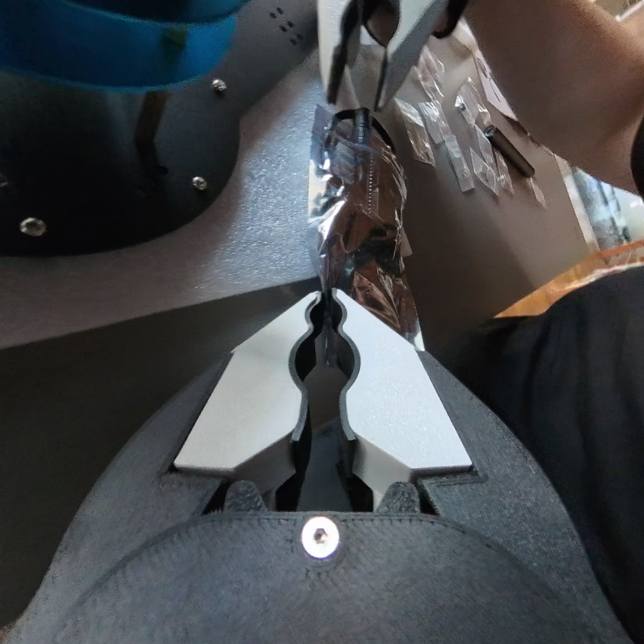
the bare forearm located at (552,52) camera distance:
26 centimetres.
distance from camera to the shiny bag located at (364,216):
15 centimetres.
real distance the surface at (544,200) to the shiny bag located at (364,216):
61 centimetres.
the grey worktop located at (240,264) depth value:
14 centimetres.
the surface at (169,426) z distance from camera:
7 centimetres.
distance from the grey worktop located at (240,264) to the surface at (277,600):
12 centimetres.
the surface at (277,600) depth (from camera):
4 centimetres.
